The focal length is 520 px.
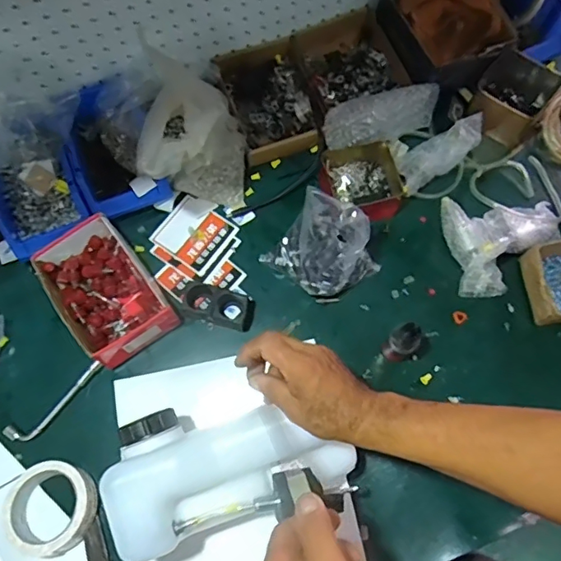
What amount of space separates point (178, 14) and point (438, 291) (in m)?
0.510

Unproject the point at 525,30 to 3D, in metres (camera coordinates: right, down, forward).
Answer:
(0.391, -0.399, 0.830)

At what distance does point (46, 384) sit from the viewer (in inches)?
27.58

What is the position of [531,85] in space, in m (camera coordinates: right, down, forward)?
(0.380, -0.294, 0.785)

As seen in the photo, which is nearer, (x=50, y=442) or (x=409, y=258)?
(x=50, y=442)

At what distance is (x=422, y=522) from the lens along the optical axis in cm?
61.2

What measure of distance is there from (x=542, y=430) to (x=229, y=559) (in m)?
0.404

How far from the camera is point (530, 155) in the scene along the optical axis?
769mm

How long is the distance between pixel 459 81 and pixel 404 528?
62.5 centimetres

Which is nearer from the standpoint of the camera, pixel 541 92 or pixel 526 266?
pixel 526 266

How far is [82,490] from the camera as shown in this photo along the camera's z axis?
612 mm

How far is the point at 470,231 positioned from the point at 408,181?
0.109 m

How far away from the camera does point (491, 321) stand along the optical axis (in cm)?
68.6

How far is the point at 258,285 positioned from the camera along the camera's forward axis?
2.366 ft

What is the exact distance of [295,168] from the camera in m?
0.774

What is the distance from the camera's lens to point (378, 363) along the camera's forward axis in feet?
2.225

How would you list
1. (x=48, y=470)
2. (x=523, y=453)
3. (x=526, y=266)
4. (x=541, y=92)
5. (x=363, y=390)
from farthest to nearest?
(x=541, y=92) → (x=526, y=266) → (x=48, y=470) → (x=363, y=390) → (x=523, y=453)

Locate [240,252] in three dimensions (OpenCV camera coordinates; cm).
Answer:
(-5.6, -3.9, 73.3)

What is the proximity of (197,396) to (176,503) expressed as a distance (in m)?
0.171

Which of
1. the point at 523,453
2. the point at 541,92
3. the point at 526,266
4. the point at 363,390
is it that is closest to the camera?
the point at 523,453

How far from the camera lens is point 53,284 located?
0.690 m

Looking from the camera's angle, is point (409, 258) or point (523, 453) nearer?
point (523, 453)

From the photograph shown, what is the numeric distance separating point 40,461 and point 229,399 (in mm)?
244
